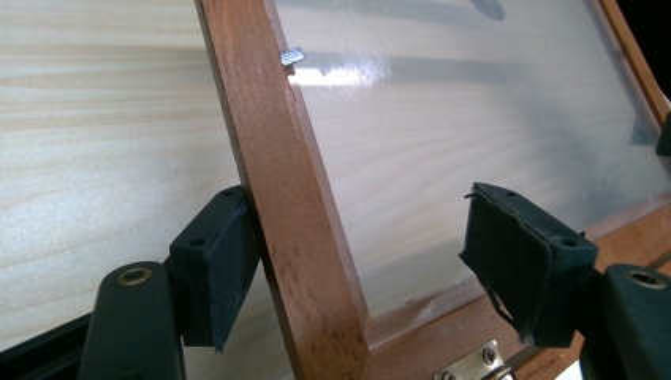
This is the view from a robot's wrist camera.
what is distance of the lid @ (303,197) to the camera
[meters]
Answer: 0.083 meters
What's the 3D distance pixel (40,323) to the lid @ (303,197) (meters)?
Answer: 0.087 meters
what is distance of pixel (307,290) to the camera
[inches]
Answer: 3.0 inches
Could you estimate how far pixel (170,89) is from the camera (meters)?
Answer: 0.150 meters
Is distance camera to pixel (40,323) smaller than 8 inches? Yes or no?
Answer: Yes
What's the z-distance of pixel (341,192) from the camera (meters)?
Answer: 0.161 meters
